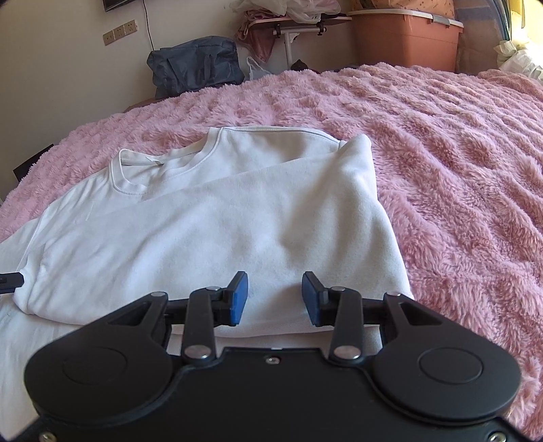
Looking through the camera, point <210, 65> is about 1.122 m away.
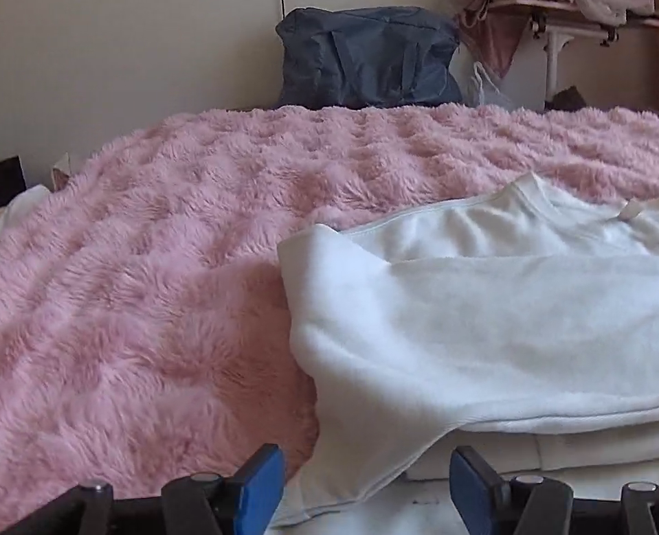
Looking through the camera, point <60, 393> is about 0.243 m away.
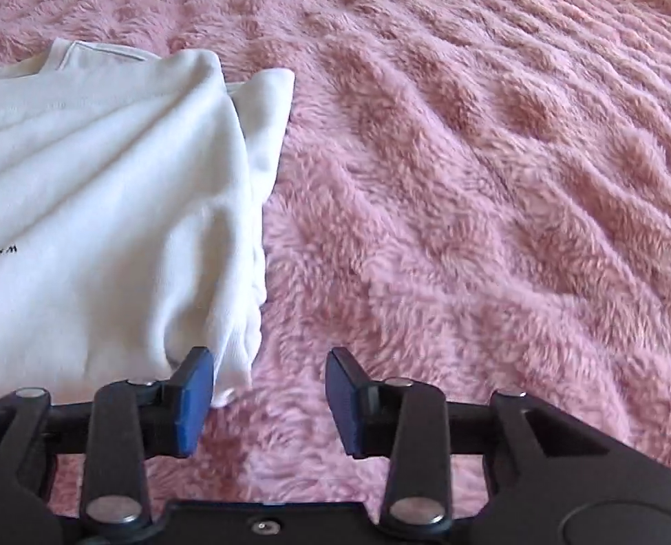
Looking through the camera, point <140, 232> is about 0.219 m away.
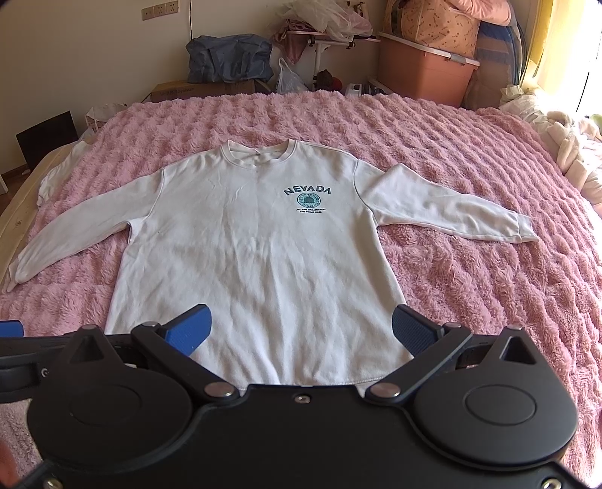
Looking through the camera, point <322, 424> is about 0.048 m away.
